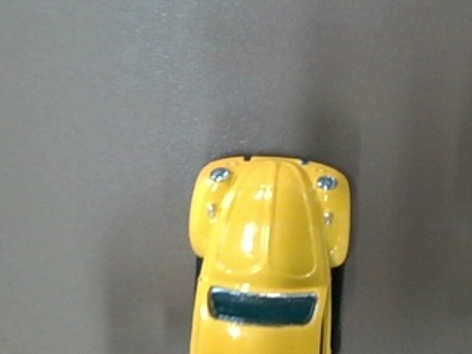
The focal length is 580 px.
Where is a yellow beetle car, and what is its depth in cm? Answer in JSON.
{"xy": [270, 216], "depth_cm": 15.2}
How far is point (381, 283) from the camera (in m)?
0.184
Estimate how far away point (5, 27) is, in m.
0.171
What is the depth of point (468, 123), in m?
0.177
